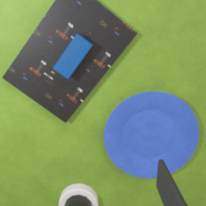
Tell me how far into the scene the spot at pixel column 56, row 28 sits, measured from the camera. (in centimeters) approximately 39.7cm
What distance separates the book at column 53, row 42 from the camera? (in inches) approximately 15.9in
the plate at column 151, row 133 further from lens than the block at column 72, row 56 yes
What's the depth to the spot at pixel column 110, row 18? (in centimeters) approximately 39.4cm
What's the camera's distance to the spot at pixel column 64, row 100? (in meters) approximately 0.443m
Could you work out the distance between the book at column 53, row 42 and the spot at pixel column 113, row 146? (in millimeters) approximately 251mm
